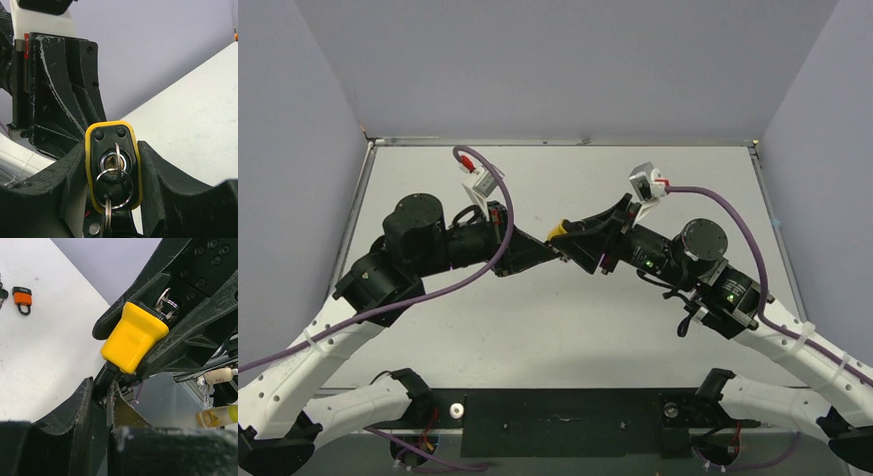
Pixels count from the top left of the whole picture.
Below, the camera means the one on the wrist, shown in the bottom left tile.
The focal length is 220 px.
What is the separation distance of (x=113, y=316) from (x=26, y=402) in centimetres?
40.7

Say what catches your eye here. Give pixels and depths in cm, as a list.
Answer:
- orange padlock [22, 296]: 53.4 cm

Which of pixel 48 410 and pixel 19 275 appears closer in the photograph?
pixel 48 410

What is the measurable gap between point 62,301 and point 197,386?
732 millimetres

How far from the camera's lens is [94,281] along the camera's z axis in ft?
2.623

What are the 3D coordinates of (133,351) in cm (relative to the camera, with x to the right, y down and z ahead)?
(0.8, -0.3, 12.5)

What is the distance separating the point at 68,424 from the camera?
7.3cm

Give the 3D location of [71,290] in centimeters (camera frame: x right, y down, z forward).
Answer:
(-15.4, -21.6, 69.1)

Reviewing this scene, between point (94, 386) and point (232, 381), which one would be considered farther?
point (232, 381)

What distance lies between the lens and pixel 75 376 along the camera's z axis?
0.579 metres

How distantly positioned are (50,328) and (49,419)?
0.538m

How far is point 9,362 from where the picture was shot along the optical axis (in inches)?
18.60

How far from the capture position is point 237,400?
1748 mm

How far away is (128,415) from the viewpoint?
0.084 metres

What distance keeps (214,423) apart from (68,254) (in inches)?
33.85

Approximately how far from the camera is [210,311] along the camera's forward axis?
0.133 m

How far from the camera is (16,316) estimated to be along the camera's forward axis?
52.5 cm

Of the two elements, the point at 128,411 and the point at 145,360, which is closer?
the point at 128,411
